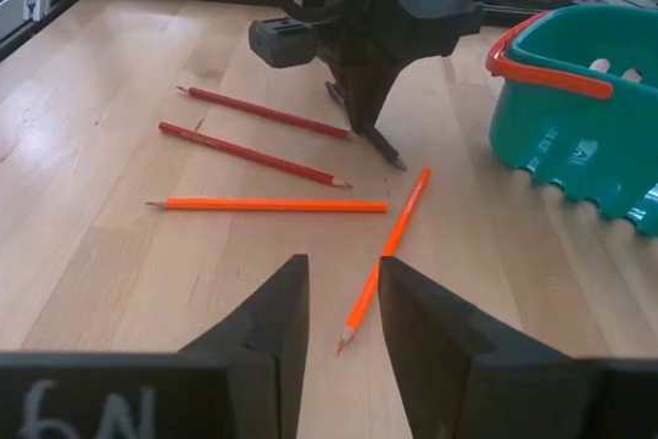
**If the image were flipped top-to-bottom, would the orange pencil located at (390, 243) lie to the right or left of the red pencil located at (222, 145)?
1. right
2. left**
1

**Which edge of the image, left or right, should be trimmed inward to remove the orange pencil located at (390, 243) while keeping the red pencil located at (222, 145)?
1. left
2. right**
2

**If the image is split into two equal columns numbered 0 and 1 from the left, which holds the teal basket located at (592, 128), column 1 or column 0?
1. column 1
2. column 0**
1

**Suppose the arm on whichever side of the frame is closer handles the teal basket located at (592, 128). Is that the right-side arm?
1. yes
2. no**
1

